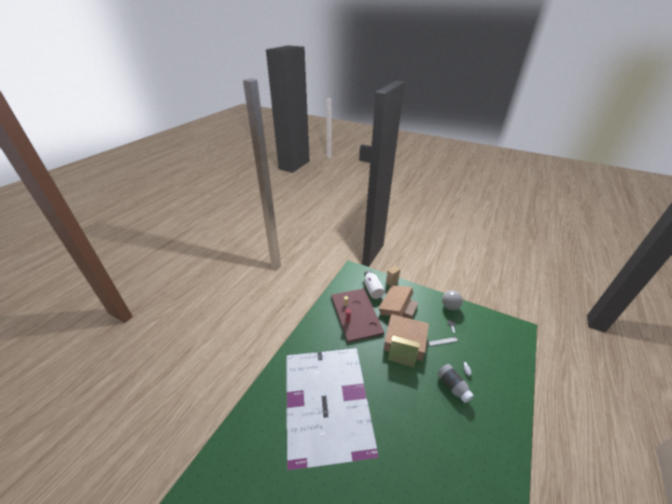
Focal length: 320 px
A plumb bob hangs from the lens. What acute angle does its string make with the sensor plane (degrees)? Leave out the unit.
39

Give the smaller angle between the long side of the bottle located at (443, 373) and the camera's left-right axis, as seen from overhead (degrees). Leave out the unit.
62

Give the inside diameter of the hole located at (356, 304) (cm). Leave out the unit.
3.1

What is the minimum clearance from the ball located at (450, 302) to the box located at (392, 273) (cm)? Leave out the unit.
16.8

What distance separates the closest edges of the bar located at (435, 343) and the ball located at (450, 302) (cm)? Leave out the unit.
10.0

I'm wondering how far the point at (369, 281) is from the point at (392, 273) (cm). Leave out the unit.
8.7

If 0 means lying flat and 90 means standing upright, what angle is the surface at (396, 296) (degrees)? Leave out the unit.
20

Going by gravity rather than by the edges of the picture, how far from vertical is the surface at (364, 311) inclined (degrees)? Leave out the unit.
89

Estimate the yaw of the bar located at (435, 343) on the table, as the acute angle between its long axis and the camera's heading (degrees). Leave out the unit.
78

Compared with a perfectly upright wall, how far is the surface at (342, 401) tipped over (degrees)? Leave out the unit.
90

